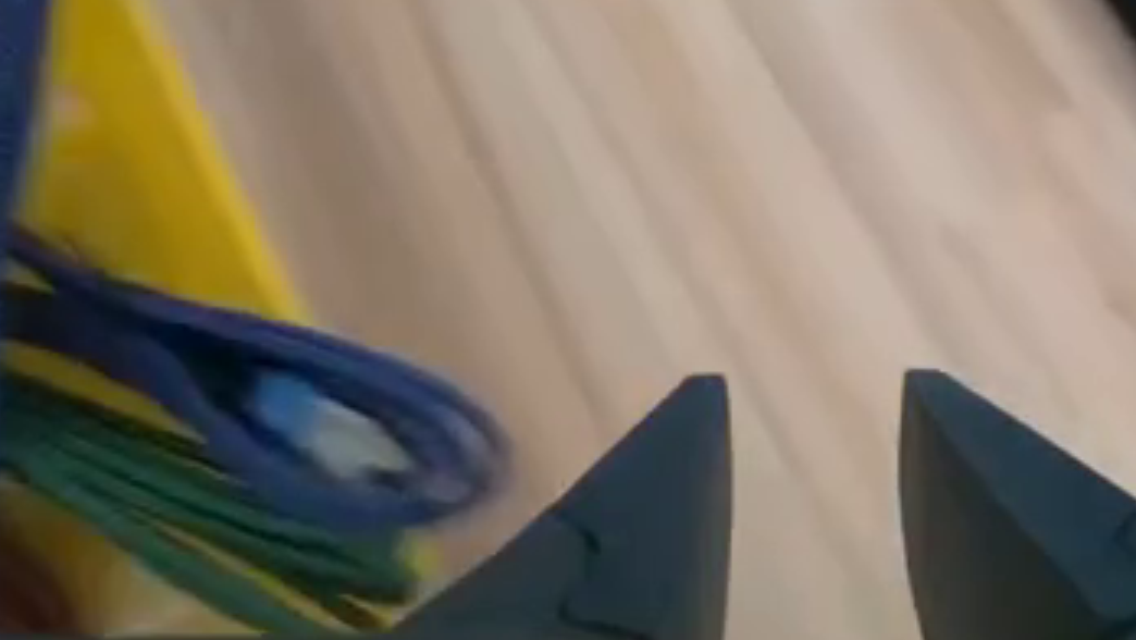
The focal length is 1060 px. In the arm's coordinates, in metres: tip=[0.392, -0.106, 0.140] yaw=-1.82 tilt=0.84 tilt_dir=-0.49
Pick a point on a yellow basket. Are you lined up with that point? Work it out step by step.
Yellow basket: at (132, 184)
Going straight down, the gripper lands at: (596, 600)
Offset right in the image ~ -0.112 m
Offset up in the image ~ 0.080 m
Image right, in the arm's axes = (cos(yaw), sin(yaw)) = (cos(-1.82), sin(-1.82)) = (-0.247, -0.969)
Image up, in the arm's axes = (-sin(yaw), cos(yaw)) = (0.969, -0.247)
Move = offset right * image right + offset up * image up = -0.112 * (-0.247, -0.969) + 0.080 * (0.969, -0.247) = (0.105, 0.089) m
Target = tip + move = (0.392, -0.106) + (0.105, 0.089) = (0.497, -0.017) m
Length of the move = sqrt(0.105**2 + 0.089**2) = 0.138 m
Lined up (within 0.02 m)? 0.138 >= 0.02, so no
